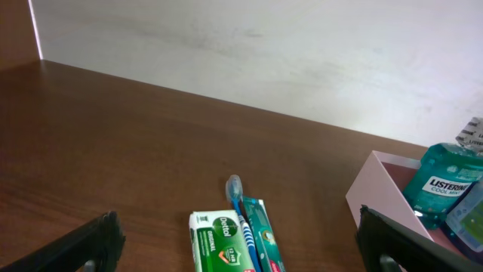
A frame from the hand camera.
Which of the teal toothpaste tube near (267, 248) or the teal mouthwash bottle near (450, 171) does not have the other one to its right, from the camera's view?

The teal mouthwash bottle.

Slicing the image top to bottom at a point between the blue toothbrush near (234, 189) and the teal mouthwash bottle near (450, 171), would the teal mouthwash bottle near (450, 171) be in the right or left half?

Right.

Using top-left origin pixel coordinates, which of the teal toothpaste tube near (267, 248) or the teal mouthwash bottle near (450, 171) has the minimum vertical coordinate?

The teal mouthwash bottle.

